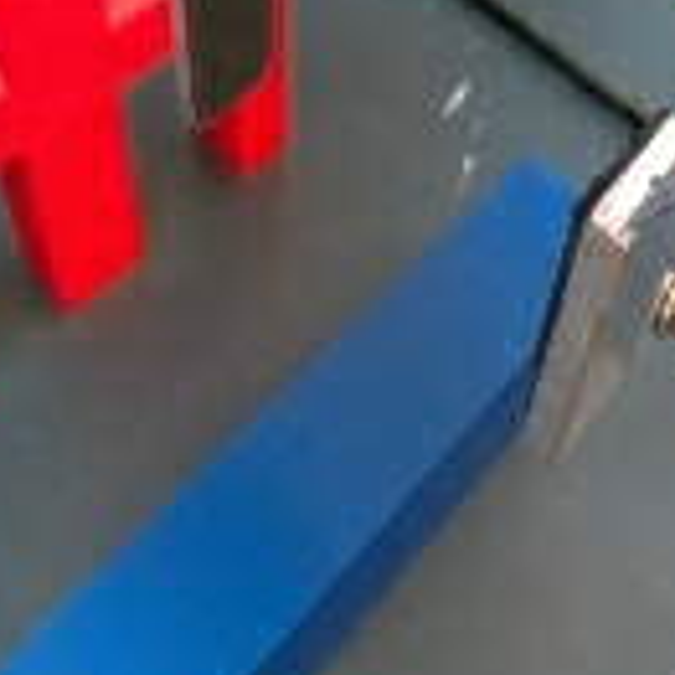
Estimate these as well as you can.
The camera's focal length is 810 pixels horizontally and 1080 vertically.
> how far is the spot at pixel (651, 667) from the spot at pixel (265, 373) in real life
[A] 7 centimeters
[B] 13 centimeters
B
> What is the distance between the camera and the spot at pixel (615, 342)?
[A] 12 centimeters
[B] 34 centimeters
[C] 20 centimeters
A
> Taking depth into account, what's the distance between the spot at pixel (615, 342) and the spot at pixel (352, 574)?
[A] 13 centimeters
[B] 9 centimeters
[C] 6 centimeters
B
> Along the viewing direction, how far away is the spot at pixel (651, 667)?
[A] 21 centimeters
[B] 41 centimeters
A
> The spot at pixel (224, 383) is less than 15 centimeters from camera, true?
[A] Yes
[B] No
B
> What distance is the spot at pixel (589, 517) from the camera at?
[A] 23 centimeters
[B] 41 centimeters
A
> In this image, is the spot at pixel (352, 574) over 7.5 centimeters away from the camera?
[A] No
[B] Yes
B
